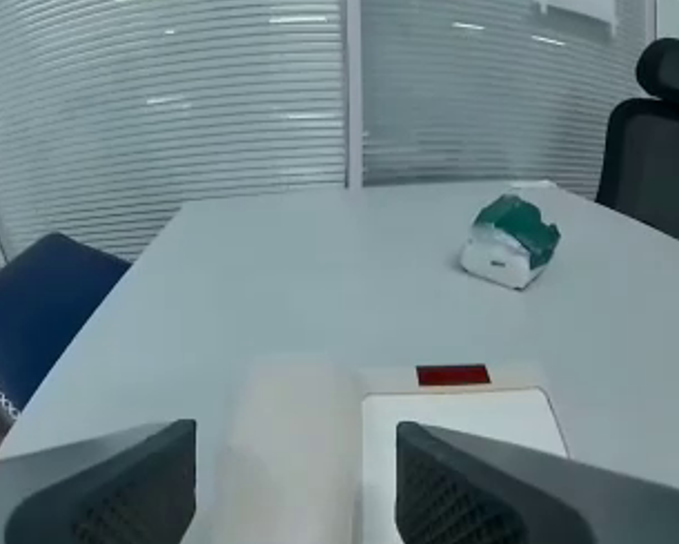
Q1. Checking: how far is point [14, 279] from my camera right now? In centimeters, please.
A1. 29.3 cm.

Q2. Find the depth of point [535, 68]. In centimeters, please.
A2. 77.9 cm.

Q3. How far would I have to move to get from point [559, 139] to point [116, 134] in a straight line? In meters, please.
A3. 1.205 m.

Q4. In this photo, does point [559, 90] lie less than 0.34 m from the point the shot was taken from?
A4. Nope.

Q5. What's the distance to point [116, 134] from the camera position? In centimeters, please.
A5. 68.3 cm.

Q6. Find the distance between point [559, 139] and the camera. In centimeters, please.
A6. 88.0 cm.

